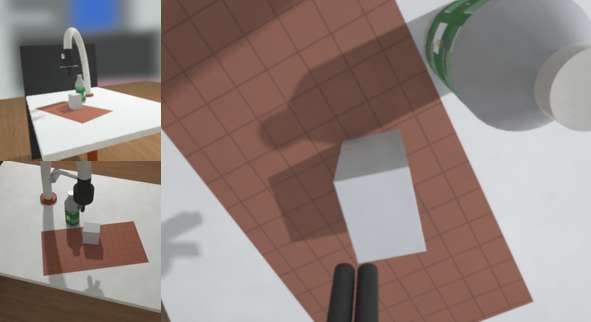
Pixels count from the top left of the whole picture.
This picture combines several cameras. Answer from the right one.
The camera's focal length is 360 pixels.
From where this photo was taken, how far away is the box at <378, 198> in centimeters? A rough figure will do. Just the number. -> 26
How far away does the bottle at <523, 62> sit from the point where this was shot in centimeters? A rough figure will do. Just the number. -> 15
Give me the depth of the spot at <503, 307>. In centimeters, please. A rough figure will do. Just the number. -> 42
